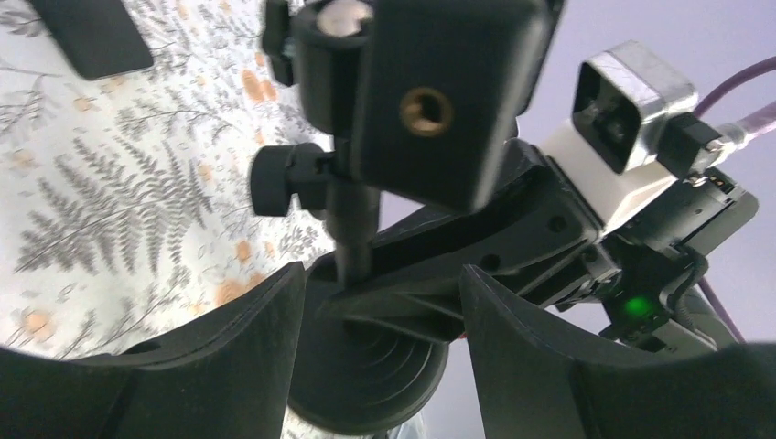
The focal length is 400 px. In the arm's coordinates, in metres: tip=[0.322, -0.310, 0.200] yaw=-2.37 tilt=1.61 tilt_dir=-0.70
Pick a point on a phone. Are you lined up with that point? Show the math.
Phone: at (90, 25)
Spot straight below the gripper: (24, 355)
Offset right in the image ≈ -0.098 m (as if seen from straight overhead; perspective puts the point's pixel right of the landing spot)
Offset up in the image ≈ 0.193 m
Image right, in the arm's axes = (cos(yaw), sin(yaw)) = (cos(-2.37), sin(-2.37)) = (-0.717, -0.697)
Image up, in the arm's axes = (-sin(yaw), cos(yaw)) = (0.697, -0.717)
Move = offset right * image right + offset up * image up = -0.098 * (-0.717, -0.697) + 0.193 * (0.697, -0.717) = (0.205, -0.070) m
Target = tip + move = (0.322, -0.310) + (0.205, -0.070) = (0.527, -0.380) m
Distance to move = sqrt(0.205^2 + (-0.070)^2) = 0.217 m
Lined up (within 0.02 m)? 0.217 >= 0.02, so no
